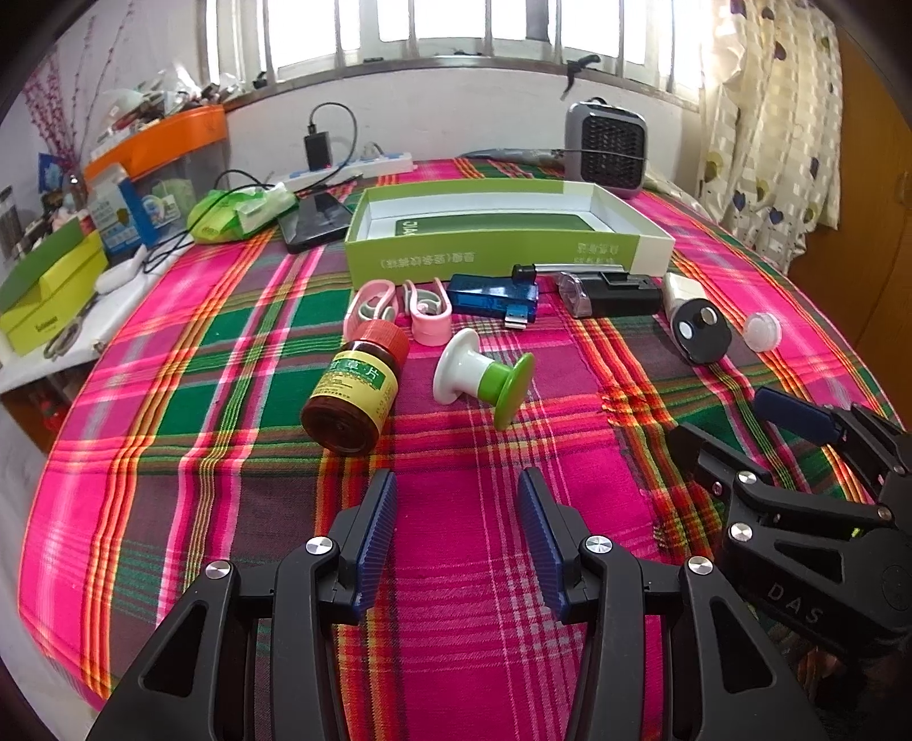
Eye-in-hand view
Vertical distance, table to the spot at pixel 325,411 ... 2.6 cm
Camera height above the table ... 11.9 cm
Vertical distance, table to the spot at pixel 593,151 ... 6.4 cm
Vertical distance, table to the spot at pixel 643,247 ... 2.6 cm
